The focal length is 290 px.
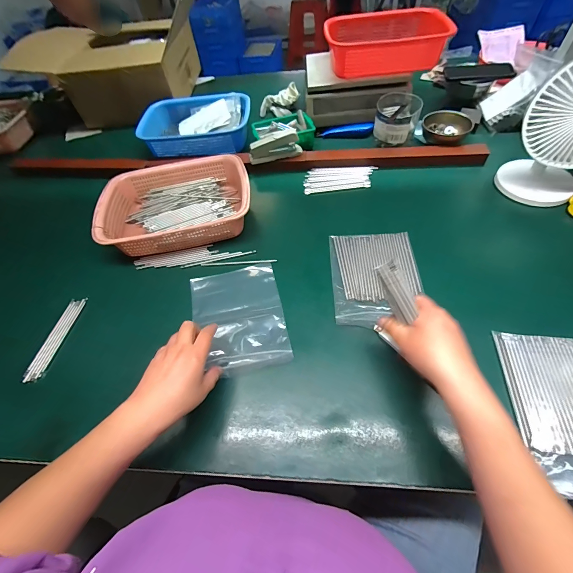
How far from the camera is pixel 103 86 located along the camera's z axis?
0.821 m

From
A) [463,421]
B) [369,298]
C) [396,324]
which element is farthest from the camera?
[369,298]

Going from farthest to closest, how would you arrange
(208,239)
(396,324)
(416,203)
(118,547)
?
(416,203)
(208,239)
(396,324)
(118,547)

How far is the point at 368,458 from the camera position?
353 millimetres

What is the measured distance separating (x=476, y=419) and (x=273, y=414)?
23.6cm

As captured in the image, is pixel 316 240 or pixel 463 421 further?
pixel 316 240

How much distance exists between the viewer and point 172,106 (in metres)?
0.851

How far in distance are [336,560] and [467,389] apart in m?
0.189

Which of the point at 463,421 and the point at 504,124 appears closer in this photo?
the point at 463,421

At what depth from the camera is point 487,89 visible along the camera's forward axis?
77.8 centimetres

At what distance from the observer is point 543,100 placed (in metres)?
0.477

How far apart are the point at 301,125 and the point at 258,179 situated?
0.179m

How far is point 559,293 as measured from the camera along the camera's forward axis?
0.583m

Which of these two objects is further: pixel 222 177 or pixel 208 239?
pixel 222 177

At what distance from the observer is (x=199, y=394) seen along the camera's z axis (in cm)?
34.8

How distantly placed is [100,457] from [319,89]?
0.838 meters

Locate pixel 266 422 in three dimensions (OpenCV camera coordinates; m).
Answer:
(-0.026, 0.180, 0.389)

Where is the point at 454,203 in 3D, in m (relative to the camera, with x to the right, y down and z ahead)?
(0.415, -0.204, 0.725)

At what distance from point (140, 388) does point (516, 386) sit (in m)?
0.464

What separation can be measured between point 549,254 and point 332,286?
1.545 ft

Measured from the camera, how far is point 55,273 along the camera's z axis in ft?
3.417

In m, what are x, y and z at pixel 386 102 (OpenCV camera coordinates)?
(0.243, -0.445, 0.711)

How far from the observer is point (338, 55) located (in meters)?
0.695
